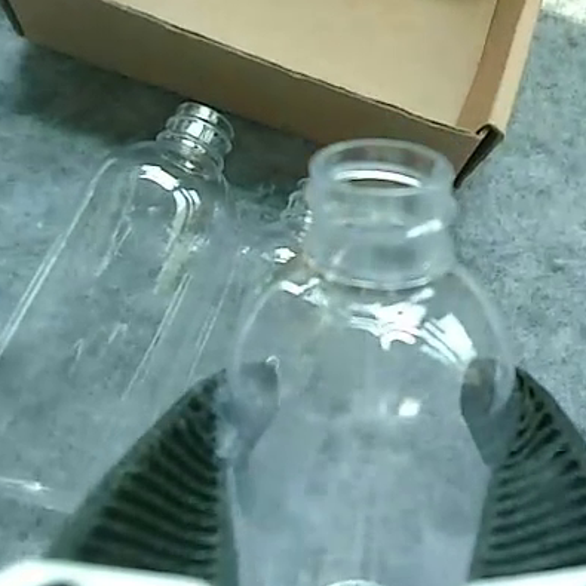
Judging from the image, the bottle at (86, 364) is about 115 mm long.
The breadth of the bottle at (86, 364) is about 49 mm.
